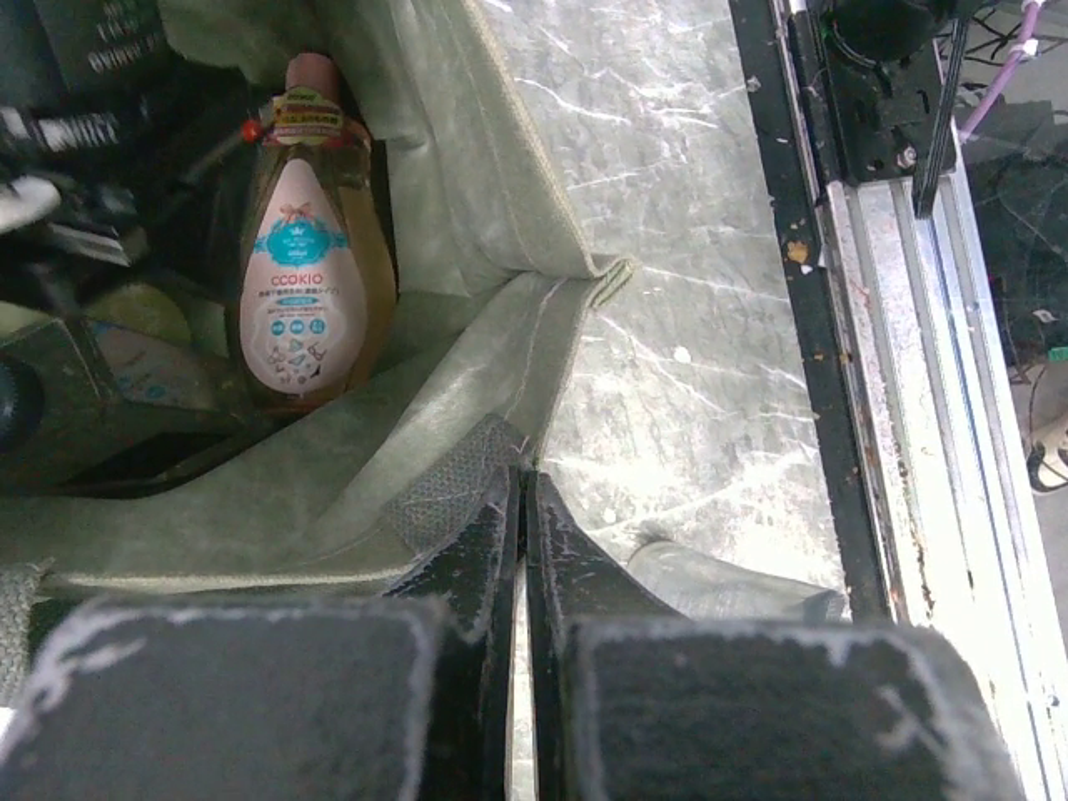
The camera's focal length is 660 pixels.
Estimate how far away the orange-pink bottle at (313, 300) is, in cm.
37.1
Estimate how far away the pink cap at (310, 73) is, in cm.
36.7
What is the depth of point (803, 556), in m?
0.392
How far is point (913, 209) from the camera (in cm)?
40.6
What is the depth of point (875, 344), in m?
0.402
